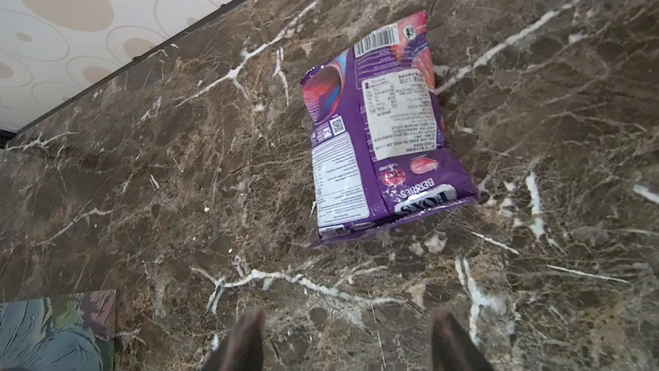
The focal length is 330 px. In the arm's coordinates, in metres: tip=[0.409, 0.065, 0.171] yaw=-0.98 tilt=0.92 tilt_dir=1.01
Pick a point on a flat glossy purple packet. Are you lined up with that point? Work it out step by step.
Flat glossy purple packet: pixel (380, 136)
Going straight down, the gripper lands at: (449, 293)
Gap right in the picture ≈ -0.029 m
Gap up in the picture ≈ 0.097 m
Picture right, in the arm's axes = (cos(yaw), sin(yaw)) = (cos(-0.98), sin(-0.98)) = (0.557, -0.830)
Picture up, in the arm's axes = (-sin(yaw), cos(yaw)) = (0.830, 0.557)
Move = gap right · picture right + gap up · picture up = -0.029 · (0.557, -0.830) + 0.097 · (0.830, 0.557) = (0.064, 0.078) m
Goal = tip + move = (0.409, 0.065) + (0.064, 0.078) = (0.473, 0.143) m
Length of the move = √(0.064² + 0.078²) = 0.101 m
Lined up (within 0.02 m)? 0.101 ≥ 0.02, so no
